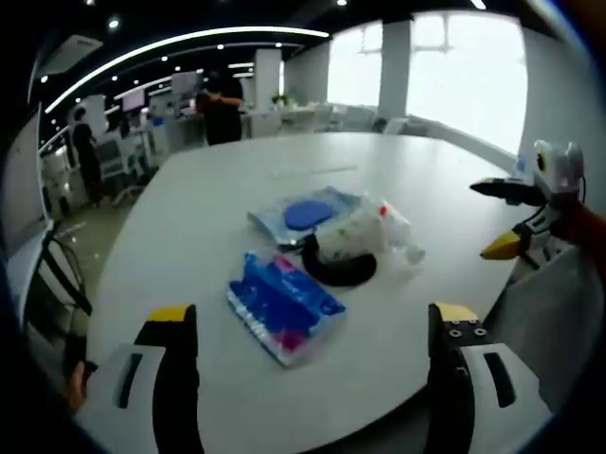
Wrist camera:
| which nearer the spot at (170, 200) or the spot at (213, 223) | spot at (213, 223) |
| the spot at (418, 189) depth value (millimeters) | 548 |
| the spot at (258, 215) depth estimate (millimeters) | 364 |
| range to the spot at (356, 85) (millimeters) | 3211 |
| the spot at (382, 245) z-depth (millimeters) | 266 |
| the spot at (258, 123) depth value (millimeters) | 2797 |
